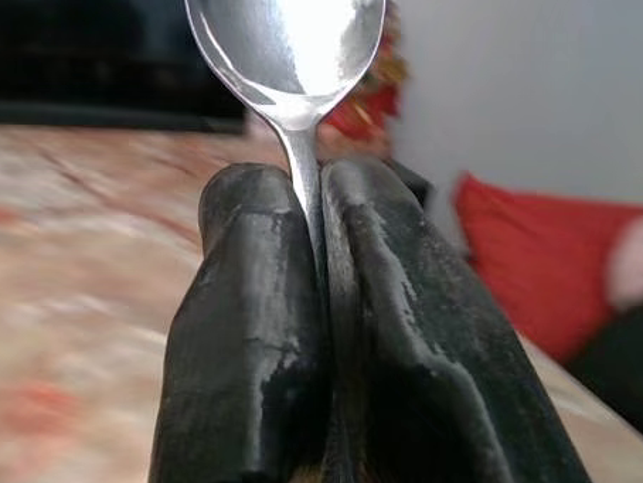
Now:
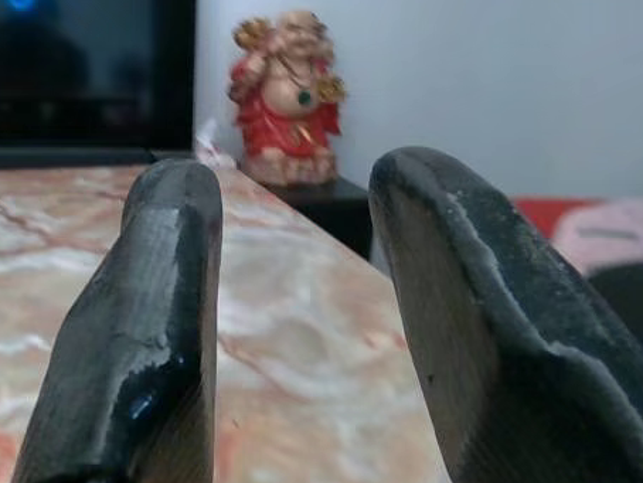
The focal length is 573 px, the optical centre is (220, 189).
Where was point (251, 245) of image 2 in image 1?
hidden
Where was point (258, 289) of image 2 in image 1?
hidden
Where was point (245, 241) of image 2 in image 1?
hidden
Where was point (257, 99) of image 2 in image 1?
hidden
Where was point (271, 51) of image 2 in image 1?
hidden
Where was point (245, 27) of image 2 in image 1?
hidden
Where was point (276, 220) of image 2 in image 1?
hidden
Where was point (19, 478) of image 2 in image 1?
on the gripper
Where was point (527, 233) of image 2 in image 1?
on the gripper
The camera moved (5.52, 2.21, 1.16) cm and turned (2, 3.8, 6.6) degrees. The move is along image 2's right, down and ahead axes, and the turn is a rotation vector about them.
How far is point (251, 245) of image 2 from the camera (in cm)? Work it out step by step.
In image 1: hidden, so can't triangulate
Estimated depth ~ 60.6 cm
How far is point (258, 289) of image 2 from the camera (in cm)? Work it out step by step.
In image 1: hidden, so can't triangulate
Estimated depth ~ 50.4 cm
